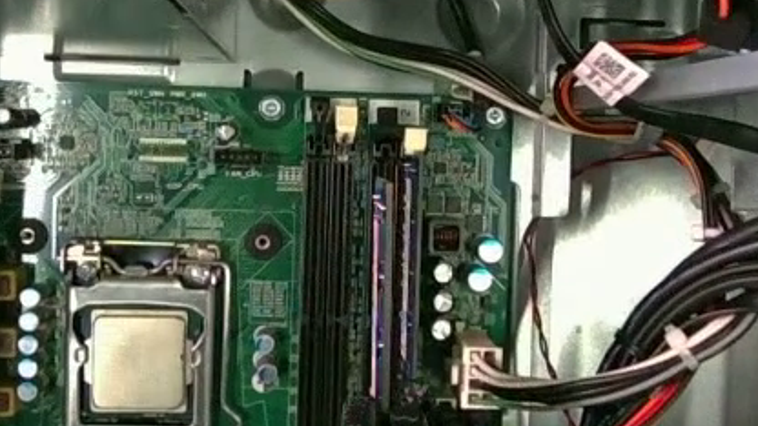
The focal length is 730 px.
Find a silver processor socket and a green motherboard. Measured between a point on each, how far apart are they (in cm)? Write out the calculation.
Silver processor socket: pixel (139, 361), depth ~ 22.6 cm
Green motherboard: pixel (152, 164), depth ~ 23.2 cm
Offset in the image plane ~ 6.2 cm
Depth offset = 23.2 - 22.6 = 0.6 cm
Distance = sqrt(offset in the image plane**2 + depth offset**2) = sqrt(6.2**2 + 0.6**2) = 6.2 cm
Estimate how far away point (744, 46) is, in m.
0.159
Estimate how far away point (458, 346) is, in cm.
22.1
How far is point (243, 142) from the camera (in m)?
0.233
